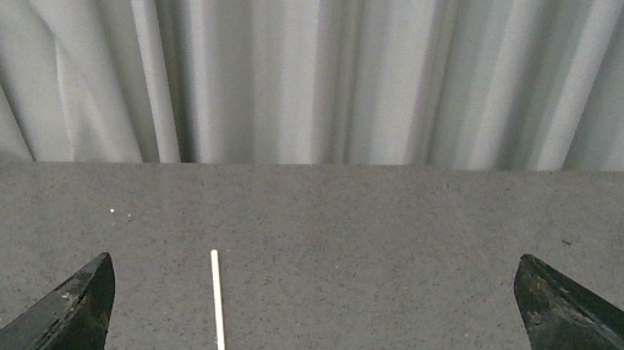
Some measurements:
Along the tool's pointing axis, how far past the tip is the chopstick near (220, 346)?
20.4 cm ahead.

Quick one: lateral offset from the jaws to the chopstick near (220, 346)?
Estimate: 4.6 cm to the left.

